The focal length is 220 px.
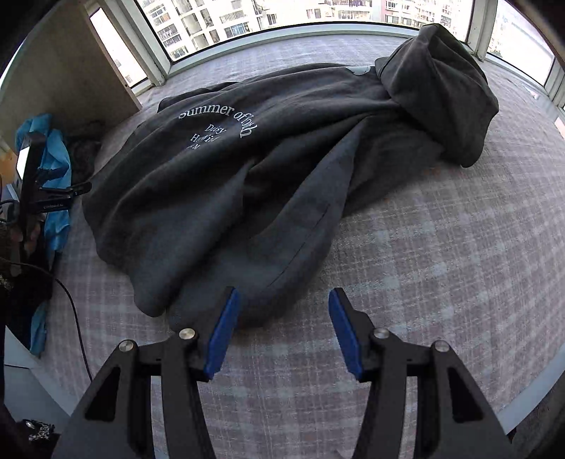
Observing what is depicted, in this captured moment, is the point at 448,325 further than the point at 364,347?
Yes

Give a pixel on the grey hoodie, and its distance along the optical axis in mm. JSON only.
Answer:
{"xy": [254, 176], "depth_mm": 153}

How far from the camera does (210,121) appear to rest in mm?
189

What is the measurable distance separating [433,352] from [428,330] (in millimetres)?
80

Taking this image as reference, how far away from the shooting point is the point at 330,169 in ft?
0.46

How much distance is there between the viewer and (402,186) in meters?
0.16

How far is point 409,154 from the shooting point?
0.15m

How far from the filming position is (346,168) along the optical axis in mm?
142

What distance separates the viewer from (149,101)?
0.34 meters

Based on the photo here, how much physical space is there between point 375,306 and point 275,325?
6.9 centimetres

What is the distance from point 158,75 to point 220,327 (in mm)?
576

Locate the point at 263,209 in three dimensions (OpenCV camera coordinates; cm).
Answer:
(-1.4, -1.9, 15.8)

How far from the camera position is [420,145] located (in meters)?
0.15

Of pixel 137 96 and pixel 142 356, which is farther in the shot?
pixel 137 96

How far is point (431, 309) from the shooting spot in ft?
0.39

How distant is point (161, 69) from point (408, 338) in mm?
652

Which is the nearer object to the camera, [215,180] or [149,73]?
[215,180]

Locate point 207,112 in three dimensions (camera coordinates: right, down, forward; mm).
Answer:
(-78, -126, 188)

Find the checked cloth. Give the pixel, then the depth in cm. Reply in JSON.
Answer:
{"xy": [441, 254], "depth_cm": 13.1}
